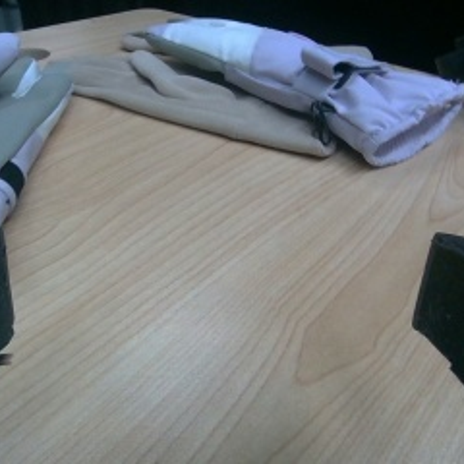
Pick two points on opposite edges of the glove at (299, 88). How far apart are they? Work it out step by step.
Real span ≈ 23.5 cm
Opposite edges: (151, 43), (442, 132)
Span in pixels = √((442 − 151)² + (132 − 43)²) = 304 px
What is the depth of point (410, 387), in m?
0.14
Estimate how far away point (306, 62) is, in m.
0.27
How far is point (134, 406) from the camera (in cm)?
13.4
